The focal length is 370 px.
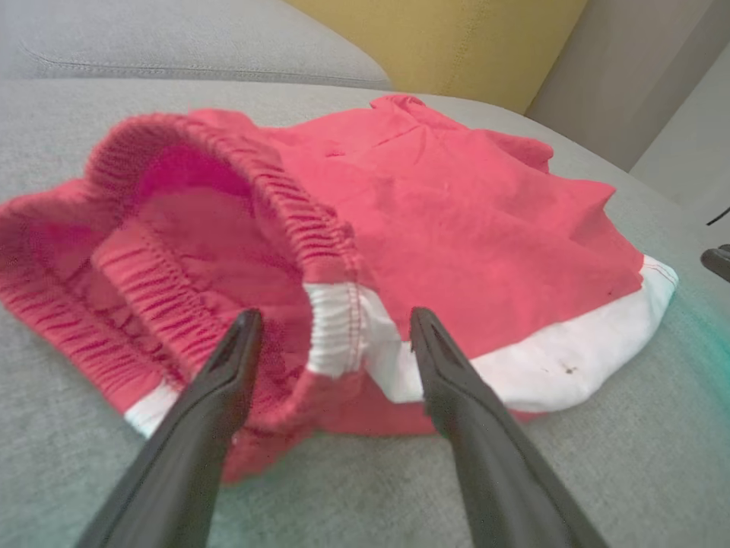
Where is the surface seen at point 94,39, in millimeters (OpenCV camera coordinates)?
(-301, -263, 391)

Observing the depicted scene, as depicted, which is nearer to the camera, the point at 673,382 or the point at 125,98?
the point at 673,382

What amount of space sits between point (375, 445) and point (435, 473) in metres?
0.021

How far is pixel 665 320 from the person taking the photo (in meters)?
0.233

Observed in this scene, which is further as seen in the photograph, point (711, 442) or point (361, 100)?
point (361, 100)

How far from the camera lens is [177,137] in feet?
0.312

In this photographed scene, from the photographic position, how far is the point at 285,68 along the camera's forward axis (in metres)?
0.519

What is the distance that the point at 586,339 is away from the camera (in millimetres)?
171

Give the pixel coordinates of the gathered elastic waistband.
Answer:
(274, 205)

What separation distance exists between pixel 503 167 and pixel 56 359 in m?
0.231

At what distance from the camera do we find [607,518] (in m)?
0.129

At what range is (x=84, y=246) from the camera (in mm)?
107

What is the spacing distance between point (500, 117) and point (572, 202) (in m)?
0.275

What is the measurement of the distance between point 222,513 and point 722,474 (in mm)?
218

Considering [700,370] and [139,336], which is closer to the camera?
[139,336]

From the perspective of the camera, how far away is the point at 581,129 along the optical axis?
78.0 centimetres

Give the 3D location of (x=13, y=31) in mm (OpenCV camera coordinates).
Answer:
(-407, -284, 391)

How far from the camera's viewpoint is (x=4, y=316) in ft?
0.328
